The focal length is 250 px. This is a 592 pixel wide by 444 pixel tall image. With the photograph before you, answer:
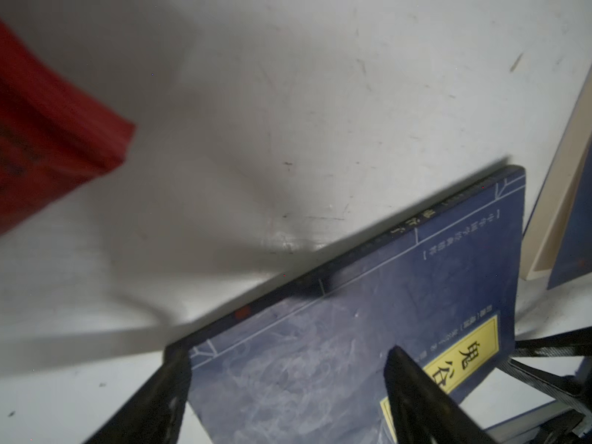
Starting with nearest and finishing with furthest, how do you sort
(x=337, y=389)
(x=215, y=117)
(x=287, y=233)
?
(x=215, y=117)
(x=287, y=233)
(x=337, y=389)

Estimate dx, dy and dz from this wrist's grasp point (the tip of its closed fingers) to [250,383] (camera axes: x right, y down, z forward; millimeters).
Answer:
(-15, 14, 8)

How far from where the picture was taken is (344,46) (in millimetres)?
80

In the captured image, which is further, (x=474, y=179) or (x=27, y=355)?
(x=474, y=179)

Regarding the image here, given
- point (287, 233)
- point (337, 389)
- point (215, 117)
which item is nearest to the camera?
point (215, 117)

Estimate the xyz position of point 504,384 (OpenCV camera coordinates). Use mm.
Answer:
(195, 143, 245)

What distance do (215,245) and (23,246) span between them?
54 mm

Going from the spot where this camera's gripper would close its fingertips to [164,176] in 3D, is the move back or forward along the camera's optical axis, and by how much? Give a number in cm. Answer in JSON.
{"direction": "back", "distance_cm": 2.1}

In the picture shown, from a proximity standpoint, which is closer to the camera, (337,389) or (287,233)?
(287,233)

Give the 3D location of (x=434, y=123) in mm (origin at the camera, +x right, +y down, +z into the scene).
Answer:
(57, -38, 104)

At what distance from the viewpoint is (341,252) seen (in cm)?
11.3

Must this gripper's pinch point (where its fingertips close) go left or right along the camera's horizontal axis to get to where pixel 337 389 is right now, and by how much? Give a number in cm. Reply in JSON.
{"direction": "right", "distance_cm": 2.4}

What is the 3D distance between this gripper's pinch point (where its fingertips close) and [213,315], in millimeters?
33

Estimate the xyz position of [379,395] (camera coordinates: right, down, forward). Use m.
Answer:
(0.044, 0.086, 0.136)

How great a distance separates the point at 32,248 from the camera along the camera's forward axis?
70 mm

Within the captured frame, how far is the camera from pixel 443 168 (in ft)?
0.381

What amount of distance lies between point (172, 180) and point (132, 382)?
0.082 m

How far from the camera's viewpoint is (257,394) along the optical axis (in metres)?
0.107

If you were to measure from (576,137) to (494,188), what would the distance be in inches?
2.66

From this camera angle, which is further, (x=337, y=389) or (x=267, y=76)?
(x=337, y=389)

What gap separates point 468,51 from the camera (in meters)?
0.097

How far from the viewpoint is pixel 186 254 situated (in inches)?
3.45

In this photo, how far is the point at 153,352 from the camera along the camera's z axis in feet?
0.322

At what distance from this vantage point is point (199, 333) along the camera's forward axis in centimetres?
9.7

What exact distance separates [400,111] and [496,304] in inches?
5.19

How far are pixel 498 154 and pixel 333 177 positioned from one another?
9.1cm

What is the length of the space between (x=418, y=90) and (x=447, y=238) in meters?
0.063
